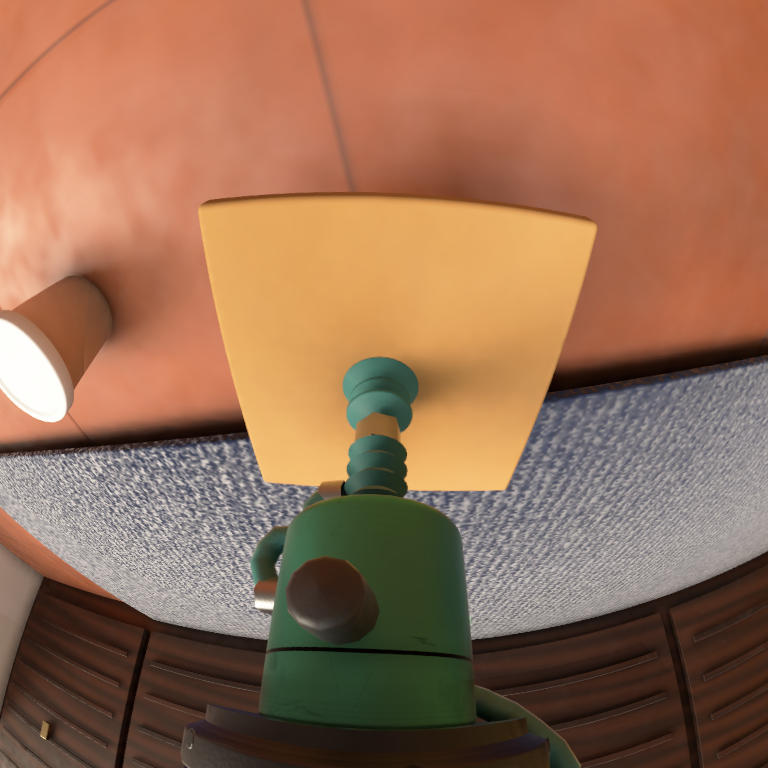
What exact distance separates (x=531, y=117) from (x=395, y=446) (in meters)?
0.154

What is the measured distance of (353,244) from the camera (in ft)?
0.309

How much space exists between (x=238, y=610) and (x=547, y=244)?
2.062ft

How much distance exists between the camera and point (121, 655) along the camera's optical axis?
1.940 feet

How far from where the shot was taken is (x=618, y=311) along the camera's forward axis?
0.195 m

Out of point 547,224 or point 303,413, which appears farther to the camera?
point 303,413

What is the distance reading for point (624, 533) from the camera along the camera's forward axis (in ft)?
1.041

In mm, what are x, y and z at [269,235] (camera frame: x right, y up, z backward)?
(-30, 39, -92)

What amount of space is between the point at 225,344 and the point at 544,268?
9.9 centimetres

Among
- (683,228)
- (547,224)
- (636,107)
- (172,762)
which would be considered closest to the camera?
(547,224)

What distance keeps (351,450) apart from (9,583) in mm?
1398

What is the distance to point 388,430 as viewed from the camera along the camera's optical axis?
10.3 centimetres

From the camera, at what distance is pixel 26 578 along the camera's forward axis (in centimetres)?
71.8

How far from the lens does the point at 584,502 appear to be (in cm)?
27.3

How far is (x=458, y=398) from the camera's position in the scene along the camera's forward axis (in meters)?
0.127

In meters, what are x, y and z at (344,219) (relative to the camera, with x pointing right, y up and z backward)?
(-0.010, 0.041, -0.090)

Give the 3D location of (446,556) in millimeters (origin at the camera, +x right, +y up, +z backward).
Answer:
(12, -32, -65)

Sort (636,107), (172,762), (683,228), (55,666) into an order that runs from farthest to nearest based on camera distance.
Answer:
(55,666), (172,762), (683,228), (636,107)

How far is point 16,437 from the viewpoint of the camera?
11.74 inches

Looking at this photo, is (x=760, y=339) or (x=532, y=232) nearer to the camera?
(x=532, y=232)

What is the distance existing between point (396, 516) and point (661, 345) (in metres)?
0.236

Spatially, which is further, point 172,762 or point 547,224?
point 172,762

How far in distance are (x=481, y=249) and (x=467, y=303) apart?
0.054 feet
